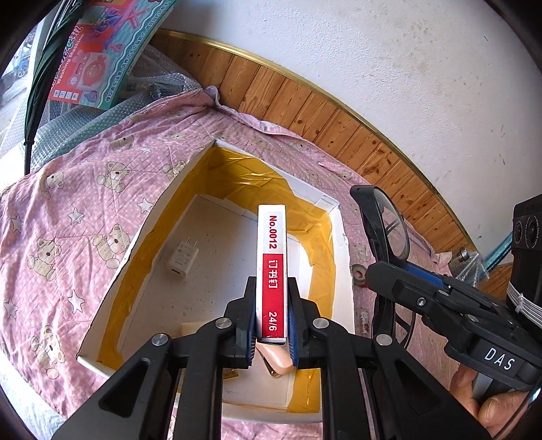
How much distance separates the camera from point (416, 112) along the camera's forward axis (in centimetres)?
47.4

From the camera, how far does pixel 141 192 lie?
29.7 cm

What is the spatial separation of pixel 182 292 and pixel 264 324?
0.198 m

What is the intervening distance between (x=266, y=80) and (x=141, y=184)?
1.620 feet

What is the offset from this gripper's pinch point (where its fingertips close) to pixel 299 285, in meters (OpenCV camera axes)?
(0.049, 0.060, 0.210)

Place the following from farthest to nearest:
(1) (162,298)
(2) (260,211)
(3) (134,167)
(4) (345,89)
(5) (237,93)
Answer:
(5) (237,93)
(4) (345,89)
(3) (134,167)
(1) (162,298)
(2) (260,211)

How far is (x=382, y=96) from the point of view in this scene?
0.481 meters

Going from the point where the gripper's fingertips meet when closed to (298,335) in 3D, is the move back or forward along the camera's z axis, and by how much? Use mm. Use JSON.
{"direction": "back", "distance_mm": 56}

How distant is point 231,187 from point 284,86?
0.435 metres

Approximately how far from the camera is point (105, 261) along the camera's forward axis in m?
0.212

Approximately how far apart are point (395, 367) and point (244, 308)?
0.224 ft

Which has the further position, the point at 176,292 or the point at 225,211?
the point at 225,211

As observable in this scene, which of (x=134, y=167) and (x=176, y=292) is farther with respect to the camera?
(x=134, y=167)

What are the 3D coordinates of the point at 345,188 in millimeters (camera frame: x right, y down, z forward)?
(251, -141, 665)

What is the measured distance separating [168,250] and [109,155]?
0.816 ft

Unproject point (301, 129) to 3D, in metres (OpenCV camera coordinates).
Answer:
(0.102, -0.327, 0.622)

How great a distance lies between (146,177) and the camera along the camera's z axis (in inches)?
12.33

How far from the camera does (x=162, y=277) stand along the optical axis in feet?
0.803

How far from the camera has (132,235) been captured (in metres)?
0.254

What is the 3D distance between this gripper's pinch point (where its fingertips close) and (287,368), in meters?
0.150

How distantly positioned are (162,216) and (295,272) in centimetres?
24.1

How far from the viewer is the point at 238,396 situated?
0.633 ft

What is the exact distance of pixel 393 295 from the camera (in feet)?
0.327

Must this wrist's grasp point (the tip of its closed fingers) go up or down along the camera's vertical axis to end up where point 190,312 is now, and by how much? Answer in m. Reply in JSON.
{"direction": "down", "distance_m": 0.071}

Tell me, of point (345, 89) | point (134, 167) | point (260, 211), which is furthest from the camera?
point (345, 89)

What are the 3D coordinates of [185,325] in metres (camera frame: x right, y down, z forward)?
(-0.096, 0.108, 0.203)

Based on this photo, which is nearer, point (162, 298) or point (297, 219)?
point (162, 298)
